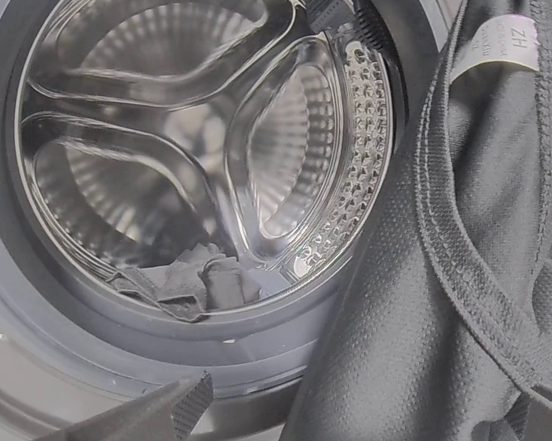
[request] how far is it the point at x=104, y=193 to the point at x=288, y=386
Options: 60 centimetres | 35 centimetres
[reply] 35 centimetres
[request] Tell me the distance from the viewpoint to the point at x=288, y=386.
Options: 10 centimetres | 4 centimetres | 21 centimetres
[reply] 21 centimetres
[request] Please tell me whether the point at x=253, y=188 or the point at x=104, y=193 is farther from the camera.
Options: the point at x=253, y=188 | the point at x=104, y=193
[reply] the point at x=253, y=188
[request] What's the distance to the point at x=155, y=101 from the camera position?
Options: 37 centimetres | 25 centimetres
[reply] 37 centimetres
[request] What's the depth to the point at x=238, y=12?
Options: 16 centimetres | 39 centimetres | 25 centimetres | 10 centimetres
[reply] 39 centimetres
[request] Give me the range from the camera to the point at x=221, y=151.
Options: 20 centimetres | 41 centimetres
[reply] 41 centimetres
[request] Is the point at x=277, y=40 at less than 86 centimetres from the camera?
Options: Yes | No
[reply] Yes
